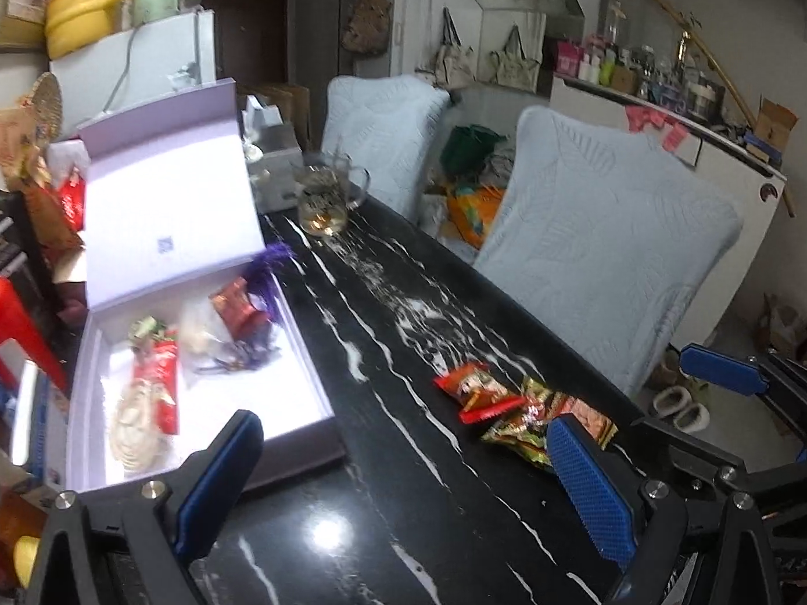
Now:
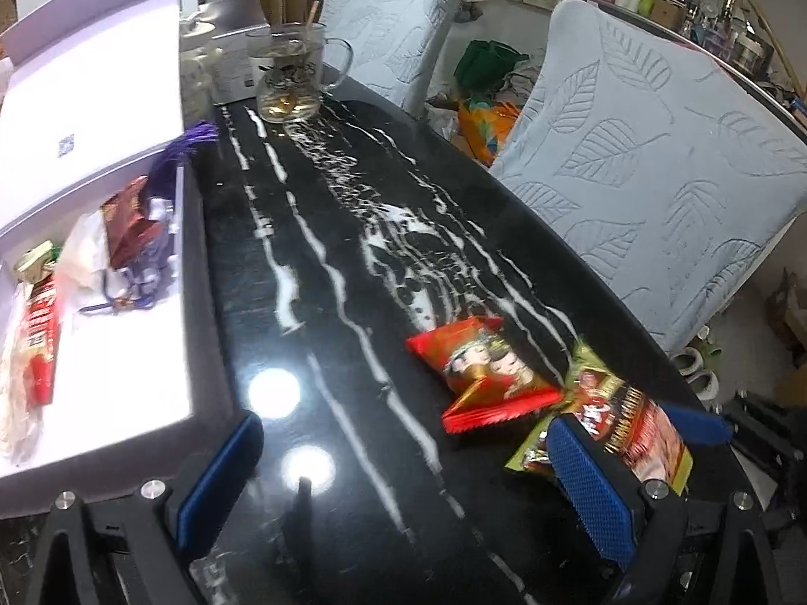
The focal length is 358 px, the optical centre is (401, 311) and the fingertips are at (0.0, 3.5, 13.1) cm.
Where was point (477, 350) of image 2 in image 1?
[474, 378]
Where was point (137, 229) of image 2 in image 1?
[252, 316]
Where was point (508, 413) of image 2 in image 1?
[495, 411]
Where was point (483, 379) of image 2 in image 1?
[479, 393]
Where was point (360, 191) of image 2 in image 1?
[389, 290]
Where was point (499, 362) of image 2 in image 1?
[488, 384]
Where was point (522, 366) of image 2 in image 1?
[500, 386]
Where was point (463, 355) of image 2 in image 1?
[466, 382]
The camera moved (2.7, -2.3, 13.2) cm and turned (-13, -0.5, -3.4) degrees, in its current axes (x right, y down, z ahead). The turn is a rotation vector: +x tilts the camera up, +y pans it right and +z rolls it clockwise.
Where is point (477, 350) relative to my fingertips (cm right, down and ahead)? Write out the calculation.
In image 1: (474, 378)
Lens distortion: too large to triangulate
Estimated depth ≈ 15.7 cm
Right of the camera = (x − centre x) × depth ÷ focal length = (477 − 401) × 15.7 ÷ 358 = 3.3 cm
Down from the camera = (y − centre y) × depth ÷ focal length = (350 − 311) × 15.7 ÷ 358 = 1.7 cm
Offset = (right, down, depth) − fingertips = (3.3, 1.7, 15.7) − (0.0, 3.5, 13.1) = (3.3, -1.8, 2.6) cm
Would closing now pinch that exact spot? no
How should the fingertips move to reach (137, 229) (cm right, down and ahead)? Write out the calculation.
In image 1: (252, 316)
Lens distortion: too large to triangulate
Estimated depth ≈ 16.8 cm
Right of the camera ≈ -15.8 cm
Down from the camera ≈ -4.9 cm
Offset = (right, down, depth) − fingertips = (-15.8, -4.9, 16.8) − (0.0, 3.5, 13.1) = (-15.8, -8.4, 3.7) cm
Would closing now pinch that exact spot? no
